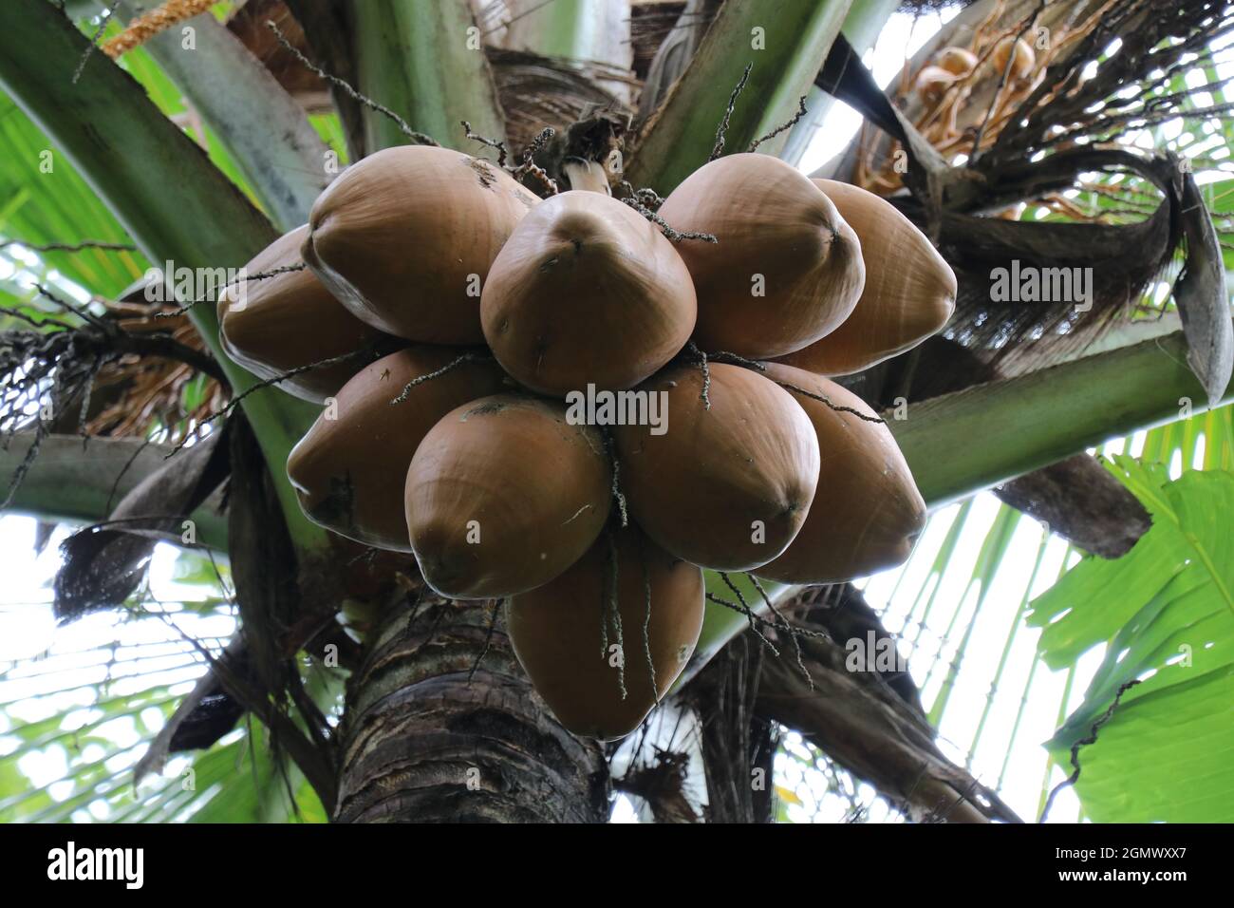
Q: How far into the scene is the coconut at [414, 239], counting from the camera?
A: The coconut at [414, 239] sits about 136.5 cm away.
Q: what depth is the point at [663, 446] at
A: Approximately 135.3 cm.
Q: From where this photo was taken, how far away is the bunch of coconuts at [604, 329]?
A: It's roughly 130.9 cm from the lens.
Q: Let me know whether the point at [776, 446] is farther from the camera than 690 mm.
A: Yes
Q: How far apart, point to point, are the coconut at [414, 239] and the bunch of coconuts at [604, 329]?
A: Just about 18.4 cm.
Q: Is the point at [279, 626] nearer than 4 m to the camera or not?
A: Yes
